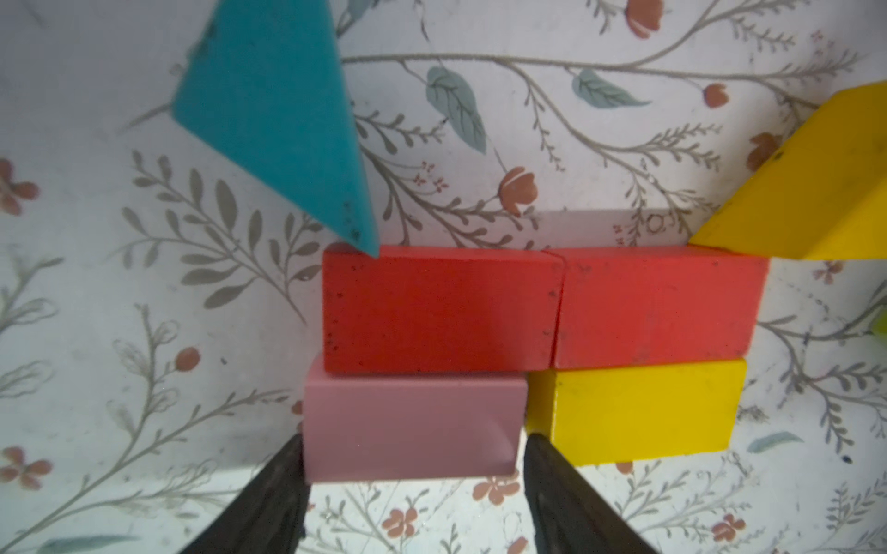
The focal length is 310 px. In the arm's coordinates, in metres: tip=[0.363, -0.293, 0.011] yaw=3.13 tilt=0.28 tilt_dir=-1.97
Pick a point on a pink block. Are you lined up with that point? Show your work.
Pink block: at (412, 426)
Where the gripper would land: (423, 450)
Offset right in the image ≈ -0.004 m
Offset up in the image ≈ 0.016 m
Image right, in the arm's axes = (cos(yaw), sin(yaw)) = (cos(3.13), sin(3.13)) = (-1.000, 0.012)
Image up, in the arm's axes = (-sin(yaw), cos(yaw)) = (-0.012, -1.000)
Move = offset right × image right + offset up × image up = -0.004 × (-1.000, 0.012) + 0.016 × (-0.012, -1.000) = (0.004, -0.016) m
Goal = tip + move = (0.363, -0.293) + (0.004, -0.016) = (0.367, -0.309) m
Distance to move = √(0.004² + (-0.016)²) = 0.016 m
Lined up (within 0.02 m)? 0.016 < 0.02, so yes
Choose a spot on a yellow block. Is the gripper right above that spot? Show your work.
Yellow block: at (638, 412)
Where the gripper would land: (423, 450)
Offset right in the image ≈ 0.065 m
Offset up in the image ≈ 0.012 m
Image right, in the arm's axes = (cos(yaw), sin(yaw)) = (cos(3.13), sin(3.13)) = (-1.000, 0.012)
Image up, in the arm's axes = (-sin(yaw), cos(yaw)) = (-0.012, -1.000)
Move = offset right × image right + offset up × image up = 0.065 × (-1.000, 0.012) + 0.012 × (-0.012, -1.000) = (-0.065, -0.011) m
Goal = tip + move = (0.363, -0.293) + (-0.065, -0.011) = (0.298, -0.304) m
Distance to move = √((-0.065)² + (-0.011)²) = 0.066 m
Lined up (within 0.02 m)? 0.066 ≥ 0.02, so no
